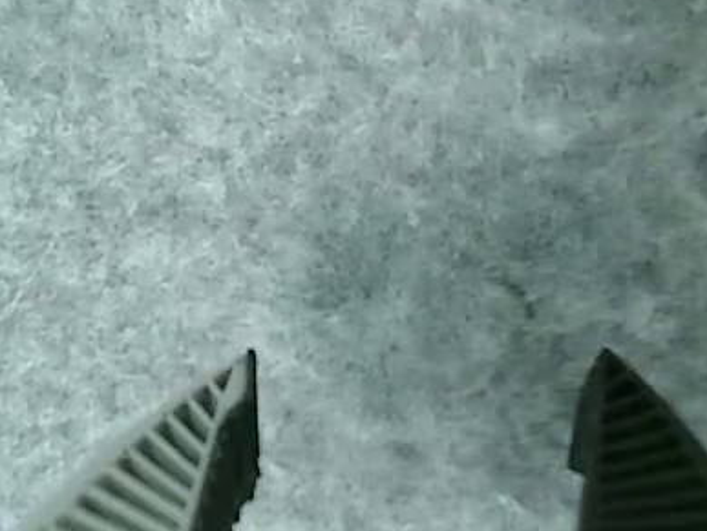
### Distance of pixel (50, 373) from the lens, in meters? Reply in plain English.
The range from the camera to pixel (50, 373) is 0.137 m.

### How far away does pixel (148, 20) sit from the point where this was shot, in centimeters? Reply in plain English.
Relative to the camera, pixel (148, 20) sits at a depth of 12.7 cm.

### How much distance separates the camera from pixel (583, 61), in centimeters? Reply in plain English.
Pixel (583, 61) has a depth from the camera of 12.5 cm.

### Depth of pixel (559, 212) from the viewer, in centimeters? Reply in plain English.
Pixel (559, 212) lies at roughly 12.9 cm from the camera.

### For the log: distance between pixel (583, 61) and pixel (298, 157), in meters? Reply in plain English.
Pixel (583, 61) and pixel (298, 157) sit about 0.045 m from each other.

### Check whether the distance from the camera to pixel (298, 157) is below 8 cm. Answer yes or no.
No.

